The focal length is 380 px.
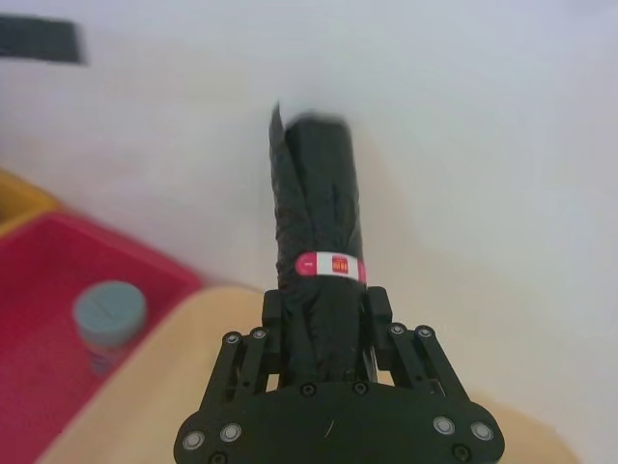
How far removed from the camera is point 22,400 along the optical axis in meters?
0.301

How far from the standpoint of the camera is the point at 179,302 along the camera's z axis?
32.0 centimetres

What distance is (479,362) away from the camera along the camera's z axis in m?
0.305

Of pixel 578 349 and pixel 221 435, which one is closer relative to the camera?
pixel 221 435

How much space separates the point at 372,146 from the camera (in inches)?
9.43

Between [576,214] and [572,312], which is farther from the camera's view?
[572,312]

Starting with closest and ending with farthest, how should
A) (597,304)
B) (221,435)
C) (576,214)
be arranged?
(221,435)
(576,214)
(597,304)

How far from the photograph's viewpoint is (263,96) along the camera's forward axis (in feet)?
0.817

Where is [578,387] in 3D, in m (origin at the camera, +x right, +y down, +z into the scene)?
(0.200, 0.116, 0.281)

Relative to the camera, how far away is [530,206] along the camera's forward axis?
223 millimetres

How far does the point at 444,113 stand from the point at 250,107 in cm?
12.6

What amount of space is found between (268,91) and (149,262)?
19.9cm

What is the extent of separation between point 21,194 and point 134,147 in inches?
6.35

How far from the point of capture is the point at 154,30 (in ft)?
0.826

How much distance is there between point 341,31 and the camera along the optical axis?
0.687 feet

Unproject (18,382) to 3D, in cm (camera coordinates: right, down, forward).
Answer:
(-24.0, 12.4, 30.9)

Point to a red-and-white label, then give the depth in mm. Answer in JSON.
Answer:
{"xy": [331, 266], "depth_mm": 160}

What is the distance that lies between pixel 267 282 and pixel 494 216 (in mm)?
198
